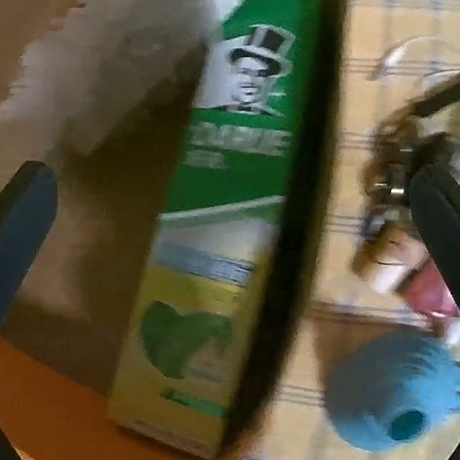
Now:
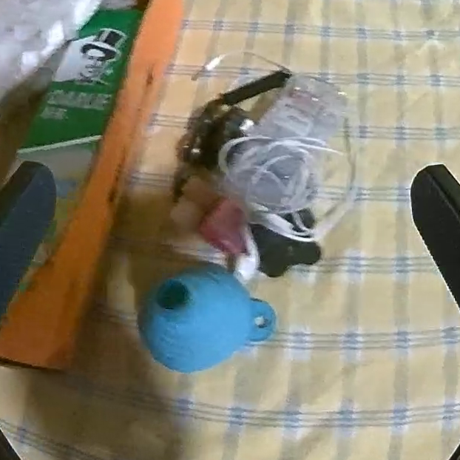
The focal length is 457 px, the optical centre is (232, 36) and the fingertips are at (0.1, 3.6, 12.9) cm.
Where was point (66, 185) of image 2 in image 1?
[241, 270]
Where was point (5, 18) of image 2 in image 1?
[117, 26]
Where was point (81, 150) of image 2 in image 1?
[257, 218]
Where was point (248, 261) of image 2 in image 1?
[458, 326]
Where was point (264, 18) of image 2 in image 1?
out of view
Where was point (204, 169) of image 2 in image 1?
[404, 210]
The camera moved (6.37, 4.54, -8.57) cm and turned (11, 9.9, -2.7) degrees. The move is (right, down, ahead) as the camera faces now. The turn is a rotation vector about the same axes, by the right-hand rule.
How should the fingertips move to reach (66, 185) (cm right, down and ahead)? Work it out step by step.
In image 1: (241, 270)
Lens distortion: significant, but it mostly cancels in the depth
Without the rotation = (241, 270) rotated by (-11, -9.9, 2.7) degrees = (142, 398)
Disparity in y = 398 - 185 = 213 px
Pixels from centre = 398 - 36 = 362 px
Depth = (focal length × move down - pixels from centre × move ahead) / disparity = (457 × 4.54 - 362 × (-8.57)) / 213 = (2074.78 - (-3102.34)) / 213 = 5177.12 / 213 = 24.3 cm
Right of the camera ≈ -9.6 cm
Down from the camera ≈ 8.7 cm
Offset = (right, down, depth) - fingertips = (-9.6, 8.7, 24.3) - (0.1, 3.6, 12.9) = (-9.7, 5.1, 11.4) cm
If I closed now, would that point be between the fingertips? no
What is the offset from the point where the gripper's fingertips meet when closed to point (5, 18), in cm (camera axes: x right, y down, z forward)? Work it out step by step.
In image 1: (117, 26)
Lens distortion: significant, but it mostly cancels in the depth
Without the rotation = (117, 26) rotated by (-11, -9.9, 2.7) degrees = (24, 109)
Disparity in y = 109 - 18 = 91 px
Pixels from centre = 109 - 36 = 73 px
Depth = (focal length × move down - pixels from centre × move ahead) / disparity = (457 × 4.54 - 73 × (-8.57)) / 91 = (2074.78 - (-625.61)) / 91 = 2700.39 / 91 = 29.7 cm
Right of the camera ≈ -16.2 cm
Down from the camera ≈ -1.3 cm
Offset = (right, down, depth) - fingertips = (-16.2, -1.3, 29.7) - (0.1, 3.6, 12.9) = (-16.3, -4.9, 16.8) cm
If I closed now, would that point be between the fingertips? no
